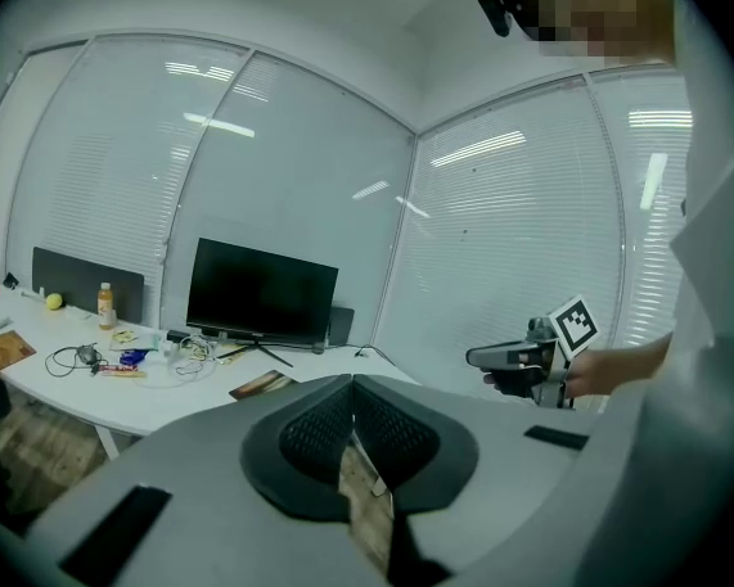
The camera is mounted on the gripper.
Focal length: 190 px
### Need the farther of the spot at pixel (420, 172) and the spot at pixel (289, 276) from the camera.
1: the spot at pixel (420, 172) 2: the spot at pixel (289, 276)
1

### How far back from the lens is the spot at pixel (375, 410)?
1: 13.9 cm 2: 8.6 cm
2

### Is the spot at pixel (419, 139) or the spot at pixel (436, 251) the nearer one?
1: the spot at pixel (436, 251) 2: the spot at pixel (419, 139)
1

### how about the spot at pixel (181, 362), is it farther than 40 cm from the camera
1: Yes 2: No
1

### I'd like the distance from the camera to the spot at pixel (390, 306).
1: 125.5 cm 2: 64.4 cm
1

